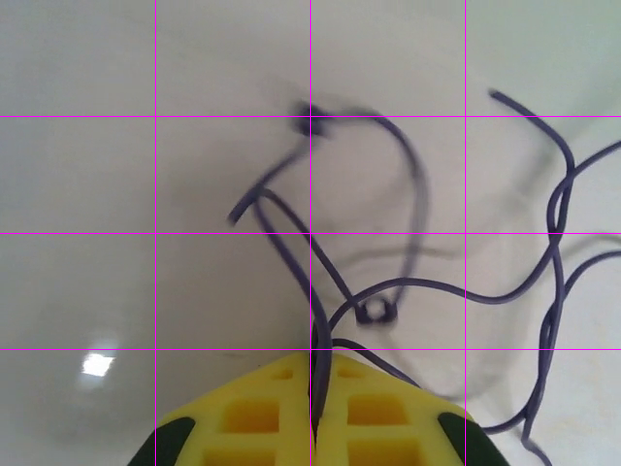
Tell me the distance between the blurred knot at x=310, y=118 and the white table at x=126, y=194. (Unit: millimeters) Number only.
46
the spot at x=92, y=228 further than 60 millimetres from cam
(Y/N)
Y.
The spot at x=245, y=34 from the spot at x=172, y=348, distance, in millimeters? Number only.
75
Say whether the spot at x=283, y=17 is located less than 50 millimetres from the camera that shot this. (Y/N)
N.
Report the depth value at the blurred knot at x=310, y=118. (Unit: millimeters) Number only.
91
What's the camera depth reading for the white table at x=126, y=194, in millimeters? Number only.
86
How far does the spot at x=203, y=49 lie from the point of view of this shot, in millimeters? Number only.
85
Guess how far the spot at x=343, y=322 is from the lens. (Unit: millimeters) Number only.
99
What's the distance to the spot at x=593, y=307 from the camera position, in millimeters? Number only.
114
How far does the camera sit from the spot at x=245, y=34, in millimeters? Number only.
86
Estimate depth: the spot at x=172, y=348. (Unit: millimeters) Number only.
91
